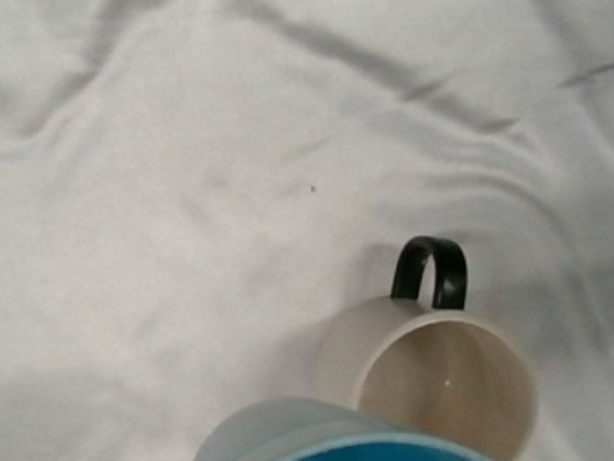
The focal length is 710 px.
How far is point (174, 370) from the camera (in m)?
0.405
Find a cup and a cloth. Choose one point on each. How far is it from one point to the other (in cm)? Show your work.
Cup: pixel (439, 372), depth ≈ 41.4 cm
Cloth: pixel (24, 156), depth ≈ 37.9 cm
Offset in the image plane ≈ 26.2 cm
Depth offset = 41.4 - 37.9 = 3.5 cm
Straight-line distance = √(offset in the image plane² + depth offset²) = √(26.2² + 3.5²) = 26.4 cm
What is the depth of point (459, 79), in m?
0.396
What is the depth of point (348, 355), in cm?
35.6
